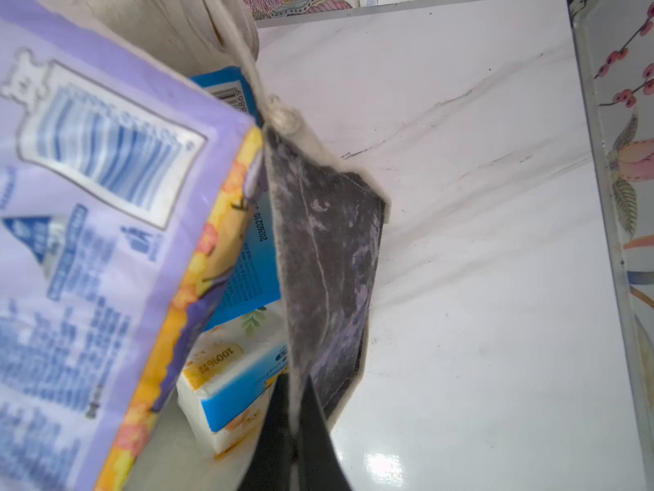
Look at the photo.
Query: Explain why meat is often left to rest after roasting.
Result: Resting lets the juices settle back through the meat, so less runs out when it is sliced.
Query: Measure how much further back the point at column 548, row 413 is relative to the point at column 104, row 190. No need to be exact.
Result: 270 mm
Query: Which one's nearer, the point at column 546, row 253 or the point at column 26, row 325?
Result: The point at column 26, row 325
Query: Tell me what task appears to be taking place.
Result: Packaged goods seem to be being put into or taken out of a pale bag.
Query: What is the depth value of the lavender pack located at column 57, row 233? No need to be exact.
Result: 60 mm
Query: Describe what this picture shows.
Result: A close view from above shows a purple plastic package, a blue package and a white, blue and yellow one by a pale bag, with dark gripper jaws at the bottom edge and a white marbled surface to the right.
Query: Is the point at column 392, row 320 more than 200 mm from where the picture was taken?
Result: Yes
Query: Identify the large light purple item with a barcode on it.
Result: It is a soft plastic package with printed text and a yellow floral edge.
